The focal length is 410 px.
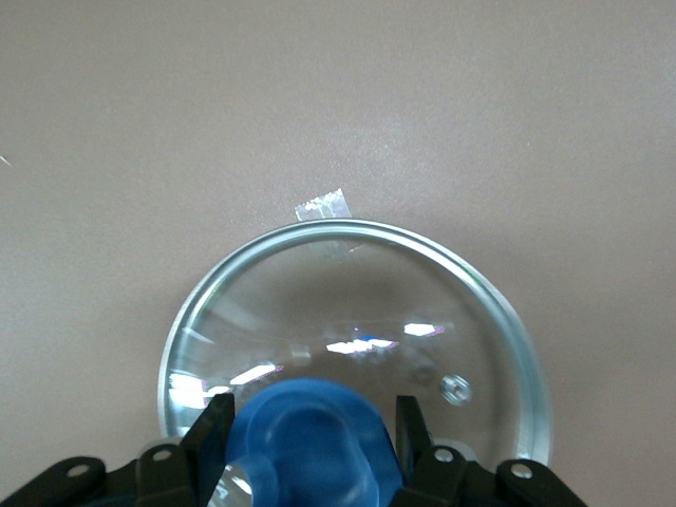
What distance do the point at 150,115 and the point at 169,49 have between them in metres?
0.03

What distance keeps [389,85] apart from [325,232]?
0.249 ft

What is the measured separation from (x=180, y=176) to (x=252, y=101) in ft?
0.16

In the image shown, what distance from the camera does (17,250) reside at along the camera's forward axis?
0.646 ft

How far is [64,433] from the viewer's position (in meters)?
0.20

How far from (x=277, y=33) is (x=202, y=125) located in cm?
5.6

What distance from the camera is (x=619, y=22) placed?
0.19 m

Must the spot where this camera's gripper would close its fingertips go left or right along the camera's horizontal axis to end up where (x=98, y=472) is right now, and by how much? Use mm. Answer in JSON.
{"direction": "left", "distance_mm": 52}

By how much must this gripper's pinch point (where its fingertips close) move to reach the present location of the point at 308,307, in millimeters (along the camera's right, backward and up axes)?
(-5, -31, 39)

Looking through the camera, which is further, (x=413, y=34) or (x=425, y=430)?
(x=413, y=34)

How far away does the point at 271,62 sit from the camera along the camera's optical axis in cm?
19.2

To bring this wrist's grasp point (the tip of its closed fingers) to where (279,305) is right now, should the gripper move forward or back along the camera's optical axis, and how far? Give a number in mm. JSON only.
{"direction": "forward", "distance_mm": 31}

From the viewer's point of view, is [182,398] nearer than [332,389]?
No

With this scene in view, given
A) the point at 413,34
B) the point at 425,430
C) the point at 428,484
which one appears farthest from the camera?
the point at 413,34

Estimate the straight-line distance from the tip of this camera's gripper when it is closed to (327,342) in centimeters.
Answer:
3.8

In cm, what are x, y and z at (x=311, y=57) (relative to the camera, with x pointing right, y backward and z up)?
(-1.4, -19.2, 9.4)

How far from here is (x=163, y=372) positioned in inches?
7.76

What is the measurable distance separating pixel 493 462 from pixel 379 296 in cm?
9.8

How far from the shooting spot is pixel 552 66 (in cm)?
19.1

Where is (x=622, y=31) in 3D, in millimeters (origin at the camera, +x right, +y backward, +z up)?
(132, -190, 106)

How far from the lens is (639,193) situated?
19.3 cm

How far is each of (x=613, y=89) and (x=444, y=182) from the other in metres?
0.09

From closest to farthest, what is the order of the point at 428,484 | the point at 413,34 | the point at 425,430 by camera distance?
the point at 428,484 → the point at 425,430 → the point at 413,34

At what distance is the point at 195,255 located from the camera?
0.642ft

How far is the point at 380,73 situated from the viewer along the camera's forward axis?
0.629 feet

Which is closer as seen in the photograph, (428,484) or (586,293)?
(428,484)

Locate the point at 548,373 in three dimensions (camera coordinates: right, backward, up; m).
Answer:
(0.100, -0.197, -0.056)
